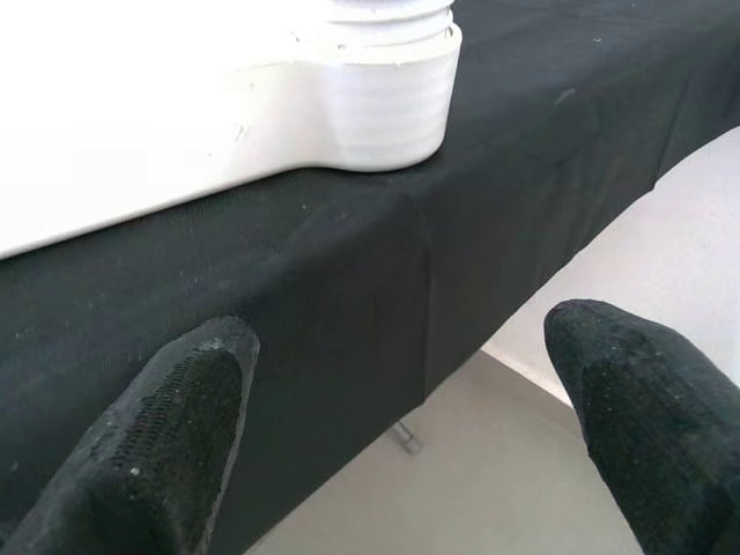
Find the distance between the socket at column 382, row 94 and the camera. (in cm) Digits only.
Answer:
17.9
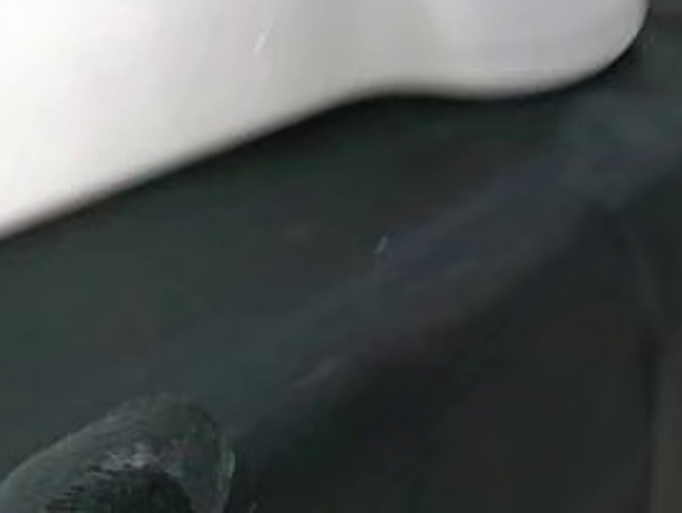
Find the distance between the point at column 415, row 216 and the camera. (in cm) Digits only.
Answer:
18.8
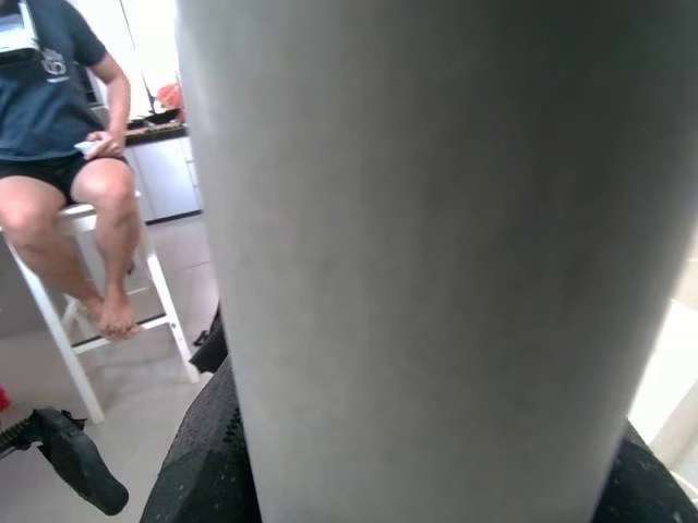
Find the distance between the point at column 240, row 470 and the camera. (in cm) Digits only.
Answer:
6.3
